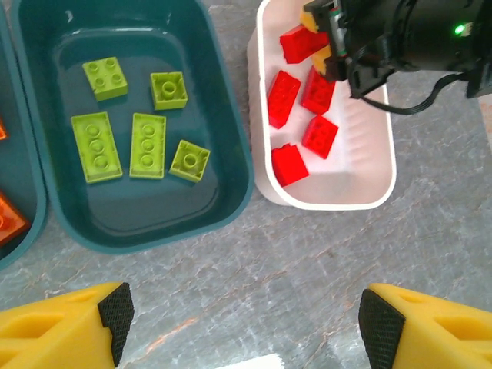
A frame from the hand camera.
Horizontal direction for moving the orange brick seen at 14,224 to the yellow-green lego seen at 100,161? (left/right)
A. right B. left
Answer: A. right
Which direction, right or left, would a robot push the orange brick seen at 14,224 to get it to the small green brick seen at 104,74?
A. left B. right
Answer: B. right
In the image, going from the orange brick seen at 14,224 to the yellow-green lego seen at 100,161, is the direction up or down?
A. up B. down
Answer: A. up
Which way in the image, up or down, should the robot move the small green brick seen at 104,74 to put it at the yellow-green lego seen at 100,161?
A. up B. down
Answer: B. down
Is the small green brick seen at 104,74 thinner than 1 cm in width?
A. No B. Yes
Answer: A. No
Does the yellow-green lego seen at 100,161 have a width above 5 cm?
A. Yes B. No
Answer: B. No
